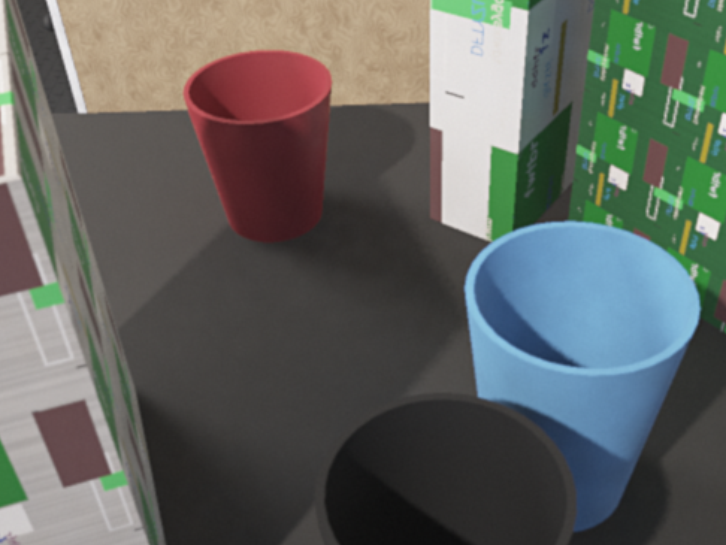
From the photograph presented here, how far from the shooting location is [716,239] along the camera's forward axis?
0.46m

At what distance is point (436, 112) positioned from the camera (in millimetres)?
516

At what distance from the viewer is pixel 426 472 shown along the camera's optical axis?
331 mm

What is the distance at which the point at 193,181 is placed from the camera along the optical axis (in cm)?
61.0

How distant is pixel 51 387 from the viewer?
0.26 meters

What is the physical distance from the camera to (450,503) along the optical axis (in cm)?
33.9

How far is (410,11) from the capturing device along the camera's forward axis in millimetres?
903

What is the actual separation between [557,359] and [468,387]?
61mm

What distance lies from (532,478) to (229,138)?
27.0 cm

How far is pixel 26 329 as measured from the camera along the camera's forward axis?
24.3 centimetres

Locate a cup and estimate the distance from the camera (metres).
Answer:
(584, 324), 0.401 metres

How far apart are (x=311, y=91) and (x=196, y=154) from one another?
121 mm

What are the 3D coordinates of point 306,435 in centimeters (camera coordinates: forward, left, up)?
(44.3, 2.7, -7.7)

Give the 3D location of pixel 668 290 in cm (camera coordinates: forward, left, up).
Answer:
(36.0, -11.8, -0.7)

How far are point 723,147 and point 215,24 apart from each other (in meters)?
0.61
